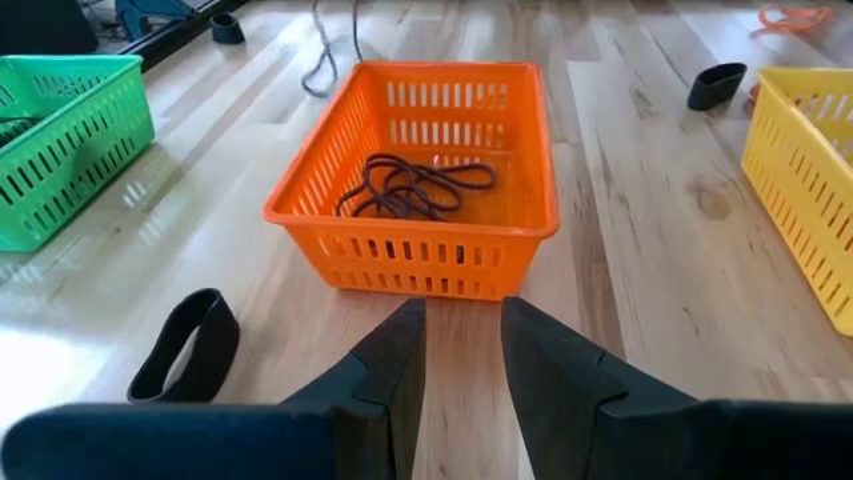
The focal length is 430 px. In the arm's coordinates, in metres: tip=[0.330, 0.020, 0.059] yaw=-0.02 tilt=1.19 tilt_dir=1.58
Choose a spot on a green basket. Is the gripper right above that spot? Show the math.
Green basket: pixel (67, 148)
Where the gripper would land: (469, 440)
Offset right in the picture ≈ -0.222 m
Offset up in the picture ≈ 0.151 m
Picture right, in the arm's axes = (cos(yaw), sin(yaw)) = (cos(-0.02), sin(-0.02)) = (1.000, -0.020)
Picture up, in the arm's axes = (-sin(yaw), cos(yaw)) = (0.020, 1.000)
Move = offset right × picture right + offset up × picture up = -0.222 × (1.000, -0.020) + 0.151 × (0.020, 1.000) = (-0.219, 0.155) m
Goal = tip + move = (0.330, 0.020) + (-0.219, 0.155) = (0.111, 0.175) m
Length of the move = √((-0.219)² + 0.155²) = 0.268 m
Lined up (within 0.02 m)? 0.268 ≥ 0.02, so no
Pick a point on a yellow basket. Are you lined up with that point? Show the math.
Yellow basket: pixel (797, 154)
Where the gripper would land: (469, 440)
Offset right in the picture ≈ 0.169 m
Offset up in the picture ≈ 0.117 m
Picture right, in the arm's axes = (cos(yaw), sin(yaw)) = (cos(-0.02), sin(-0.02)) = (1.000, -0.020)
Picture up, in the arm's axes = (-sin(yaw), cos(yaw)) = (0.020, 1.000)
Move = offset right × picture right + offset up × picture up = 0.169 × (1.000, -0.020) + 0.117 × (0.020, 1.000) = (0.171, 0.114) m
Goal = tip + move = (0.330, 0.020) + (0.171, 0.114) = (0.501, 0.134) m
Length of the move = √(0.171² + 0.114²) = 0.206 m
Lined up (within 0.02 m)? 0.206 ≥ 0.02, so no
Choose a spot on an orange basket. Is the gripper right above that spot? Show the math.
Orange basket: pixel (443, 114)
Where the gripper would land: (469, 440)
Offset right in the picture ≈ -0.005 m
Offset up in the picture ≈ 0.192 m
Picture right, in the arm's axes = (cos(yaw), sin(yaw)) = (cos(-0.02), sin(-0.02)) = (1.000, -0.020)
Picture up, in the arm's axes = (-sin(yaw), cos(yaw)) = (0.020, 1.000)
Move = offset right × picture right + offset up × picture up = -0.005 × (1.000, -0.020) + 0.192 × (0.020, 1.000) = (-0.001, 0.192) m
Goal = tip + move = (0.330, 0.020) + (-0.001, 0.192) = (0.329, 0.212) m
Length of the move = √((-0.001)² + 0.192²) = 0.192 m
Lined up (within 0.02 m)? 0.192 ≥ 0.02, so no
